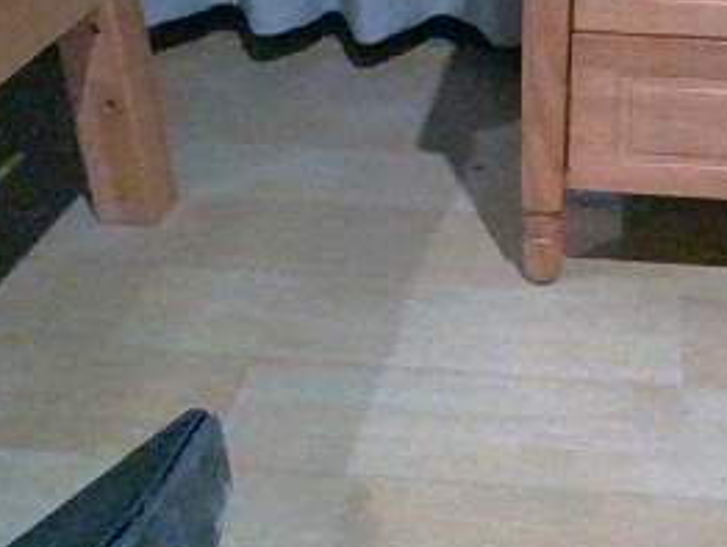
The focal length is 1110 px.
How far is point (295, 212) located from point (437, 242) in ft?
0.501

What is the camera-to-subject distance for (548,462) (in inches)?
32.03

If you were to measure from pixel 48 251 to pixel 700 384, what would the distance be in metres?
0.611

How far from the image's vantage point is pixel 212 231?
1.112 meters

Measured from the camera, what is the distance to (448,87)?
134.7 centimetres

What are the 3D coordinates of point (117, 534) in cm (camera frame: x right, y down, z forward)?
(-1.8, 1.9, 8.6)

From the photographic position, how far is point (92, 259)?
3.533 feet

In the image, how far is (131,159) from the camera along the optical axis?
1.051 meters

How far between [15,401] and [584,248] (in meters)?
0.505

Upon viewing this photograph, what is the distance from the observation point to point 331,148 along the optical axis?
1240 mm

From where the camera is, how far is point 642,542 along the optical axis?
73.9 centimetres

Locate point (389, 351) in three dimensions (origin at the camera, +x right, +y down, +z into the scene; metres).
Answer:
(0.024, 0.064, 0.941)

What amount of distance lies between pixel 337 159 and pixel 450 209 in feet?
0.539

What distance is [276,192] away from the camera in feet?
3.829

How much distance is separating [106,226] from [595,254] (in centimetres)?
47.2

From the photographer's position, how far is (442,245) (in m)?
1.069

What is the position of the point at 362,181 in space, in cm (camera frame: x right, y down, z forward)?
(0.2, -9.7, 117.9)

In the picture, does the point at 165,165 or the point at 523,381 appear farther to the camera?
the point at 165,165

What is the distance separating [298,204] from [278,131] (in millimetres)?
158
